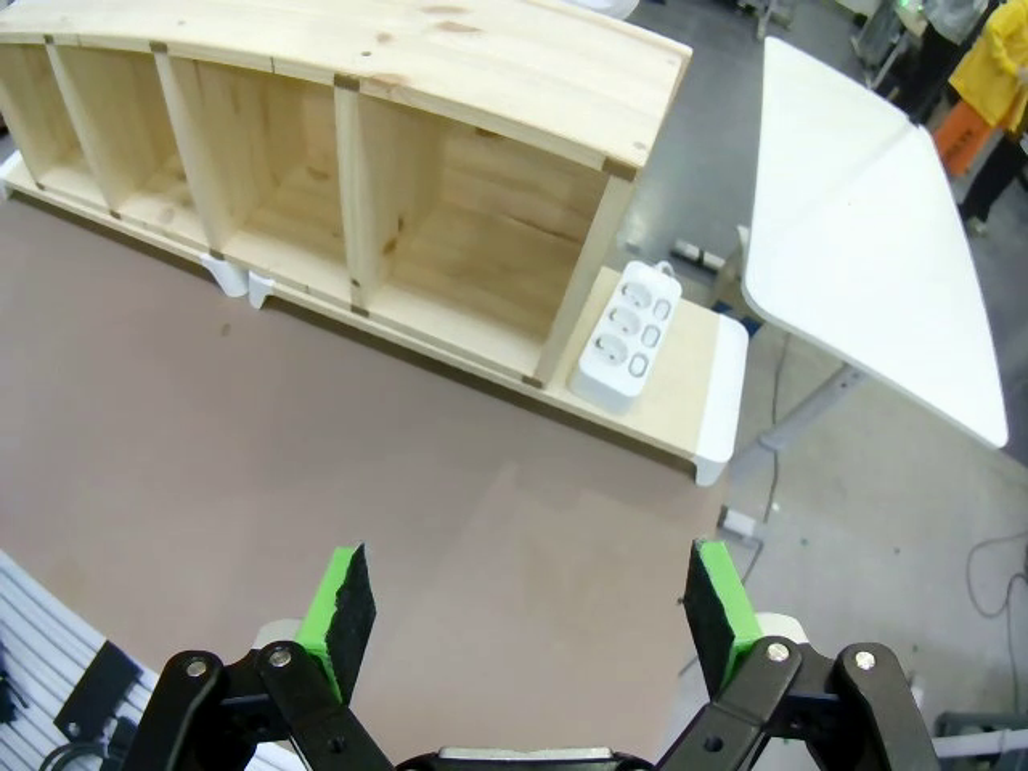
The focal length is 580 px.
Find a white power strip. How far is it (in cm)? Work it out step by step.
Position in the image: (619, 357)
Edge pixels: (601, 318), (659, 348)
Size in pixels = sqrt((659 - 601)**2 + (348 - 318)**2) = 65 px
True size ~ 6.9 cm
Distance from the camera = focal length * true size / size in pixels = 580 * 6.9 / 65 = 61.6 cm
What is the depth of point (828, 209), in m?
0.953
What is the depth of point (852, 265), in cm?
88.2
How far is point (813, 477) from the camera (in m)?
1.740
